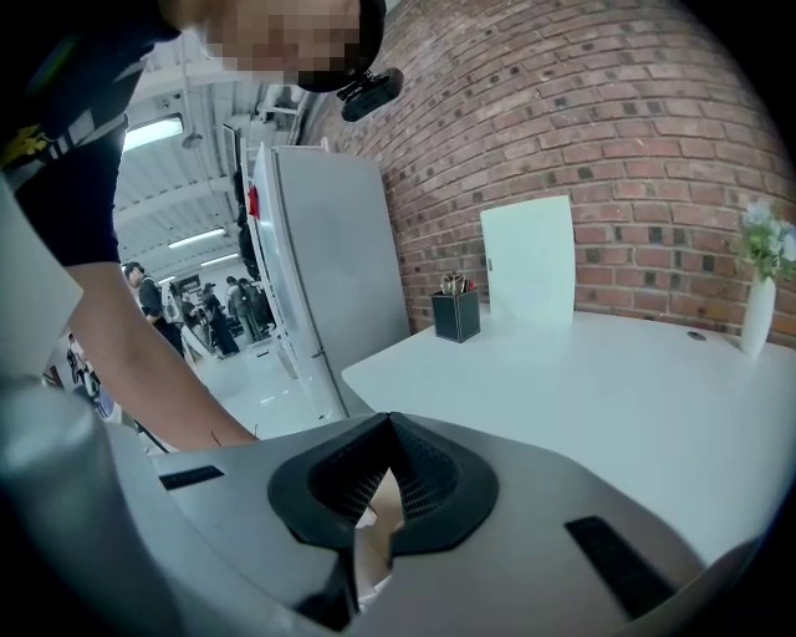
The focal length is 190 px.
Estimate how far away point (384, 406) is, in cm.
32.0
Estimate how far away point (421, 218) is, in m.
0.803
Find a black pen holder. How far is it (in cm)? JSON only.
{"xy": [457, 319], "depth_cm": 42.9}
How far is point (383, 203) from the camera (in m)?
0.831
